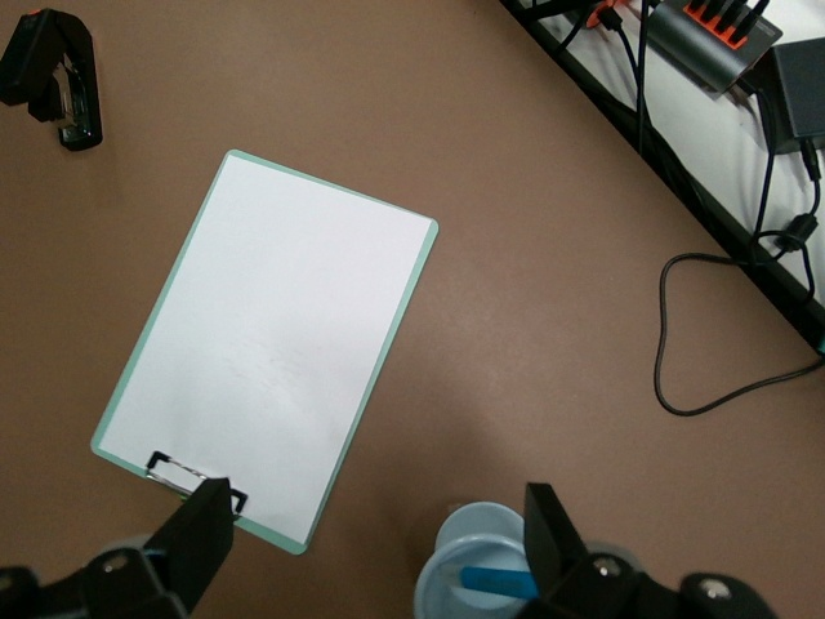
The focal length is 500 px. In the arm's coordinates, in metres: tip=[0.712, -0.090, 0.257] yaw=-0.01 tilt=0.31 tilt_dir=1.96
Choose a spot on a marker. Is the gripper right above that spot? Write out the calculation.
Marker: at (511, 583)
Where the gripper would land: (438, 434)
Gap right in the image ≈ 0.050 m
Gap up in the image ≈ -0.084 m
Image right, in the arm's axes = (cos(yaw), sin(yaw)) = (cos(-0.01), sin(-0.01)) = (1.000, -0.010)
Image up, in the arm's axes = (-sin(yaw), cos(yaw)) = (0.010, 1.000)
Move = gap right × image right + gap up × image up = 0.050 × (1.000, -0.010) + (-0.084) × (0.010, 1.000) = (0.049, -0.085) m
Goal = tip + move = (0.712, -0.090) + (0.049, -0.085) = (0.761, -0.175) m
Length of the move = √(0.049² + (-0.085)²) = 0.098 m
Lined up (within 0.02 m)? 0.098 ≥ 0.02, so no
